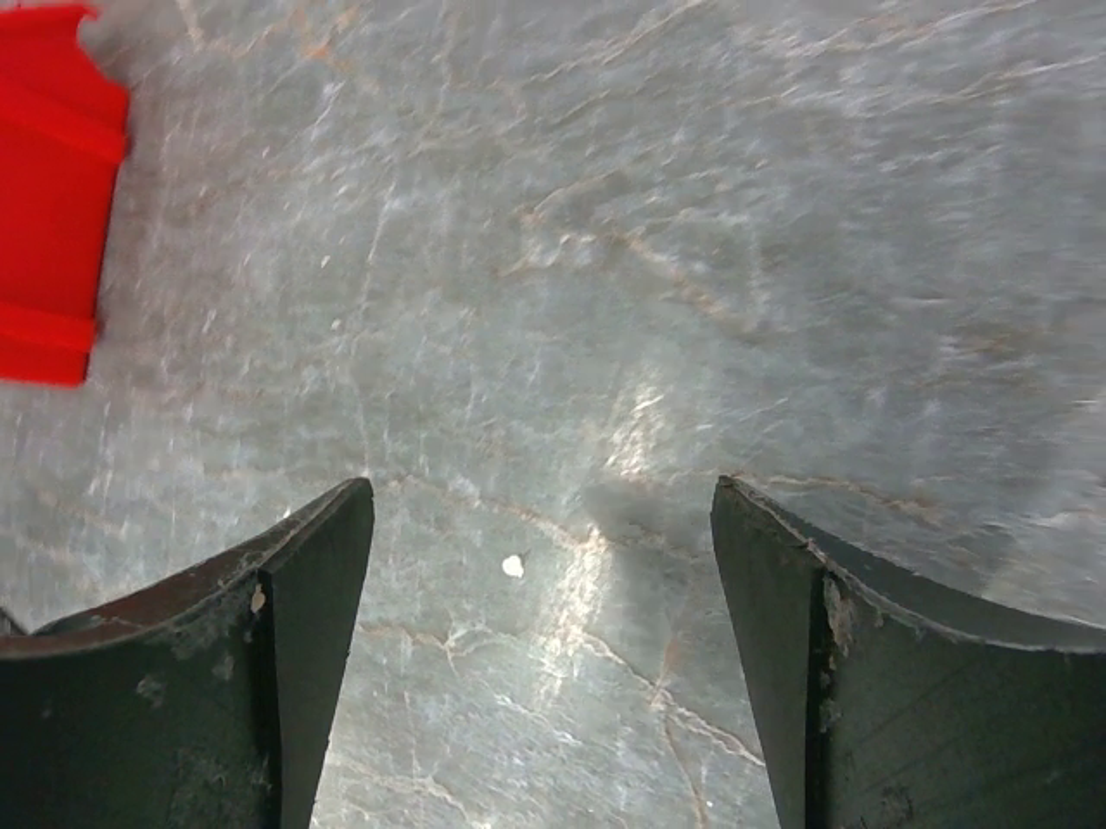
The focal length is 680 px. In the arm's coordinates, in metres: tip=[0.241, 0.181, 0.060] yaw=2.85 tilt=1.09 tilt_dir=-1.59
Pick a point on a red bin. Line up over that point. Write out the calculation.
Red bin: pixel (63, 113)
Where the gripper would land: (618, 501)
Offset right in the picture: about -0.238 m
Offset up in the picture: about 0.171 m
Picture right, in the arm's axes = (cos(yaw), sin(yaw)) = (cos(2.85), sin(2.85)) = (-0.958, 0.287)
Picture up, in the arm's axes = (-sin(yaw), cos(yaw)) = (-0.287, -0.958)
Move = offset right * picture right + offset up * picture up = -0.238 * (-0.958, 0.287) + 0.171 * (-0.287, -0.958) = (0.179, -0.232) m
New position = tip + move = (0.241, 0.181) + (0.179, -0.232) = (0.420, -0.051) m
Length of the move = sqrt(0.179^2 + (-0.232)^2) = 0.293 m
Lined up before moving (within 0.02 m)? 0.293 >= 0.02, so no
